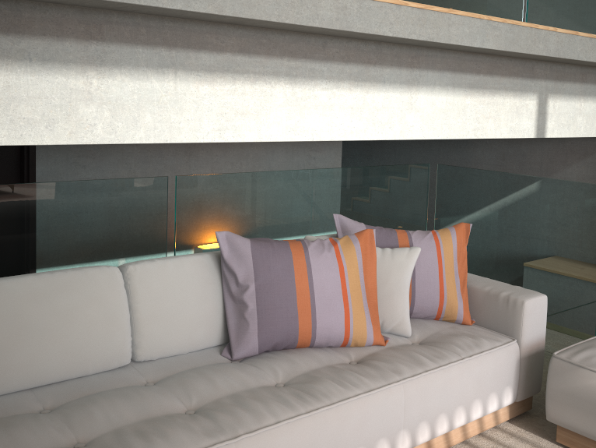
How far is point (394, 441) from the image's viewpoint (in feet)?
8.62

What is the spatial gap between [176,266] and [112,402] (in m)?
0.66

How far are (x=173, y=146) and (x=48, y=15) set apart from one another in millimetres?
2316

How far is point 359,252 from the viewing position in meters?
2.98

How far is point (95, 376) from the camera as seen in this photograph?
2.61 m

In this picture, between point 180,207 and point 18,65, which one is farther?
point 180,207

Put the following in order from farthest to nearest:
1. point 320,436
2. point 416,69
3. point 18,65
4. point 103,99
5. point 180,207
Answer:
point 416,69 → point 180,207 → point 103,99 → point 18,65 → point 320,436

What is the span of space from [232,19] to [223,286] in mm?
1184

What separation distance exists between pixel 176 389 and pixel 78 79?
1.34 metres

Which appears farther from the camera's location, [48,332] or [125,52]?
[125,52]

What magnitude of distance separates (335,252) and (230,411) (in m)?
0.87

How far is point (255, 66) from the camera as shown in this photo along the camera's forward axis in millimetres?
3406

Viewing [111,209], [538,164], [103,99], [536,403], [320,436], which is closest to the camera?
[320,436]

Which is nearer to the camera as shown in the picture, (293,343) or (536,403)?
(293,343)

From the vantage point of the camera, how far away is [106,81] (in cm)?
296

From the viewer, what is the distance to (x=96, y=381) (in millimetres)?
2572

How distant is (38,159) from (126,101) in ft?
5.67

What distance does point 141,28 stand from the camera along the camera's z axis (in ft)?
9.87

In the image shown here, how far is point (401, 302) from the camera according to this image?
310 centimetres

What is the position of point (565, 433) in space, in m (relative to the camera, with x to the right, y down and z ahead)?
(1.13, 0.88, 2.94)

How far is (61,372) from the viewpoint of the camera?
2.53 m

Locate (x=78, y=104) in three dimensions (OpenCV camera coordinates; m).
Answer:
(-0.92, -0.50, 2.90)

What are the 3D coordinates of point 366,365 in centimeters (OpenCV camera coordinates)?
(27, 55, 275)
